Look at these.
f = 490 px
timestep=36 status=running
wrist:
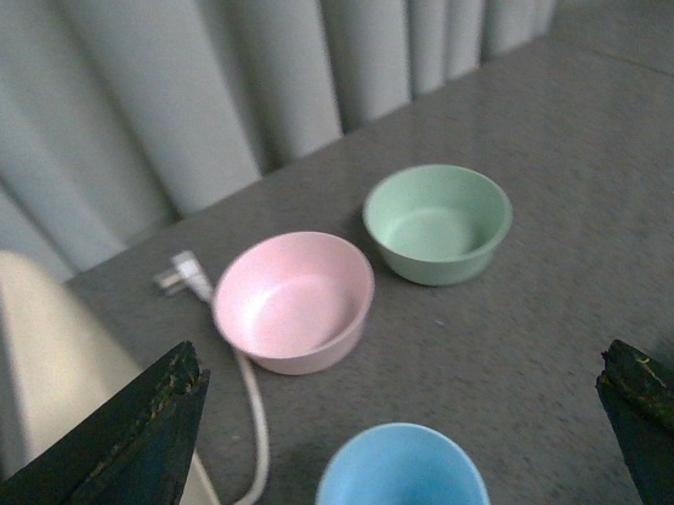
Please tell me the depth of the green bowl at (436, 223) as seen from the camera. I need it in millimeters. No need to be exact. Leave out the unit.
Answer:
448
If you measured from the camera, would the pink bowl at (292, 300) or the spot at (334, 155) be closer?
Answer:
pink bowl at (292, 300)
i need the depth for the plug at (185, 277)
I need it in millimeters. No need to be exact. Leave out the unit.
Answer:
417
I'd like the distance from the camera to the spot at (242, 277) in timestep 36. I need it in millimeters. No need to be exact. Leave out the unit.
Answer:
393
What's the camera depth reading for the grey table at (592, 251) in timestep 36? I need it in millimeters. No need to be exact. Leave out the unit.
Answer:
406
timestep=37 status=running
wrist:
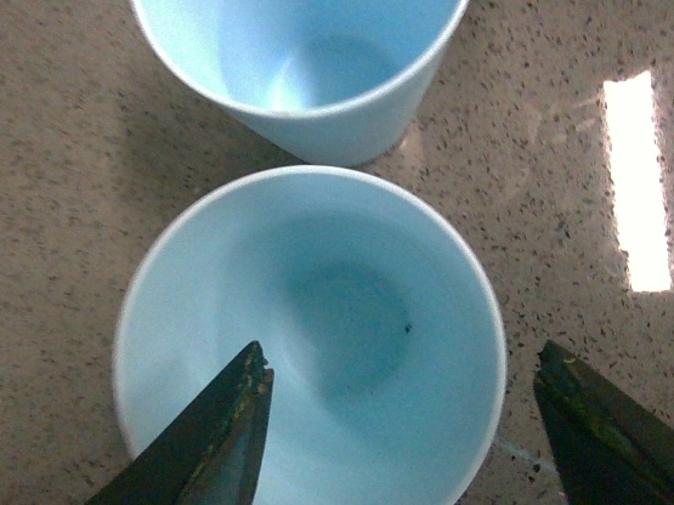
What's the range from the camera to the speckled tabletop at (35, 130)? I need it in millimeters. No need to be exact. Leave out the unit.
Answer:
200
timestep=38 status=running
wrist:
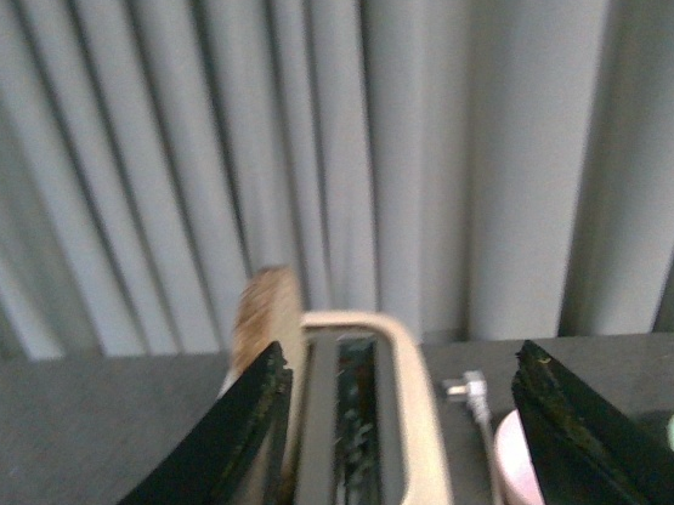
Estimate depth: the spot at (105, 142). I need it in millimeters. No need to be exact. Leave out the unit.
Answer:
438
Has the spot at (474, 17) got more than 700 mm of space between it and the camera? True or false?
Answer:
false
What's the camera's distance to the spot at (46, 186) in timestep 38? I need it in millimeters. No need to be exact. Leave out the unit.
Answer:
434
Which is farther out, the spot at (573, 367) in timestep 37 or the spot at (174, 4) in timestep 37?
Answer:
spot at (174, 4) in timestep 37
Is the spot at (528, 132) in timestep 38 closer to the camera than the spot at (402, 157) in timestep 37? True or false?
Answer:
false
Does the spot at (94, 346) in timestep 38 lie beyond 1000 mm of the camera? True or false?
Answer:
false
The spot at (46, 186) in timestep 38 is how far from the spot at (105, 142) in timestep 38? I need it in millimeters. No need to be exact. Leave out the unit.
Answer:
64
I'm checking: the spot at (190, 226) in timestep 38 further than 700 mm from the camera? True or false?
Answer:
false
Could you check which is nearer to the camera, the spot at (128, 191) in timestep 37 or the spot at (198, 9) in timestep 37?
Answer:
spot at (198, 9) in timestep 37
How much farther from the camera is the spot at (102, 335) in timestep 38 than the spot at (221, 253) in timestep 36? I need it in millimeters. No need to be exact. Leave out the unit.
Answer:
80
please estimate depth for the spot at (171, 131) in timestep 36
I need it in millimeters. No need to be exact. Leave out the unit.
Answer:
456
